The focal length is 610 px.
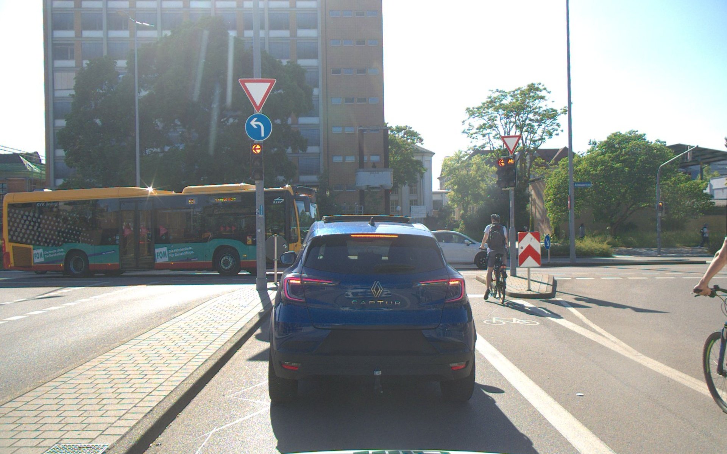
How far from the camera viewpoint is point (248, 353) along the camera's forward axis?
7287mm

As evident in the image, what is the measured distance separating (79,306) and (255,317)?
5314 mm

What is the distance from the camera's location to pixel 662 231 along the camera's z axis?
46.4 metres

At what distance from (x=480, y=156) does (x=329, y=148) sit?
19608 millimetres

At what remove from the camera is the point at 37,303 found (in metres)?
13.6

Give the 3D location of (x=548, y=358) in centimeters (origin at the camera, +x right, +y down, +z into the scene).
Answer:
(211, 152, 722)

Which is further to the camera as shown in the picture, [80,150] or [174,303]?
[80,150]

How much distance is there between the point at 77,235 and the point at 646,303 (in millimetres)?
19482

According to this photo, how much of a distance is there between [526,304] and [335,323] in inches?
311

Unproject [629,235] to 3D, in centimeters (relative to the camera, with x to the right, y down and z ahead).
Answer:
(2037, 90, 4780)

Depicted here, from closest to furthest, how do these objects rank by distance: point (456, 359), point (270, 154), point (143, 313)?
point (456, 359) < point (143, 313) < point (270, 154)

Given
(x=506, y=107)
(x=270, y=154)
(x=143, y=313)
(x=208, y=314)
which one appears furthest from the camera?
(x=506, y=107)

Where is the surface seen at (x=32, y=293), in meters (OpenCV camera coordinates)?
(-9.12, 1.81, 16.55)

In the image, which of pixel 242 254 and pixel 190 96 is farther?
pixel 190 96

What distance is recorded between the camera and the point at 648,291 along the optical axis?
1405 centimetres

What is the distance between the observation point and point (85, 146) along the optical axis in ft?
163

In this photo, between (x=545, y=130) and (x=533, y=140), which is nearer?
(x=533, y=140)

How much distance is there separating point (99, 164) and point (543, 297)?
4451 cm

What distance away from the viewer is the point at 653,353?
7.49 metres

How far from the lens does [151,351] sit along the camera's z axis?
6.89 m

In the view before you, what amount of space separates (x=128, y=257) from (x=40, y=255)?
381 centimetres

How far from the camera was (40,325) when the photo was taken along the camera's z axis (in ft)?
33.2

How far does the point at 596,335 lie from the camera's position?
8.71 meters
